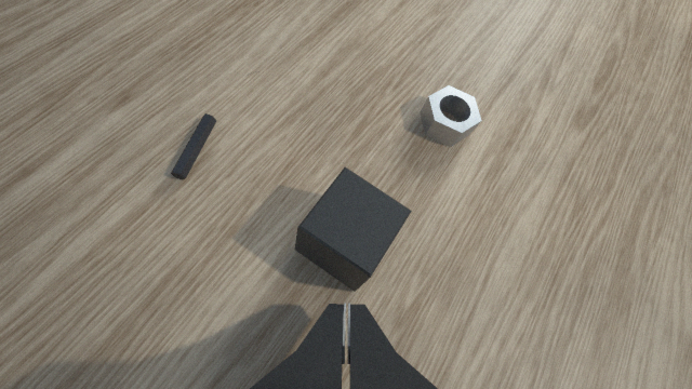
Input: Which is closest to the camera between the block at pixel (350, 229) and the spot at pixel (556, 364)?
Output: the block at pixel (350, 229)
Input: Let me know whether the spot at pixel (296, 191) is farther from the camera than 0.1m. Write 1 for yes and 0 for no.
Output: 1
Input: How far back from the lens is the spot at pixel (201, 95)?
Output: roughly 0.226m
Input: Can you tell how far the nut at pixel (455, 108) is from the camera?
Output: roughly 0.246m
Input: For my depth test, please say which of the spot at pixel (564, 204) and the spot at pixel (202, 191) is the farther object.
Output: the spot at pixel (564, 204)
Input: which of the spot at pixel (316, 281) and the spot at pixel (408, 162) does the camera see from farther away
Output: the spot at pixel (408, 162)
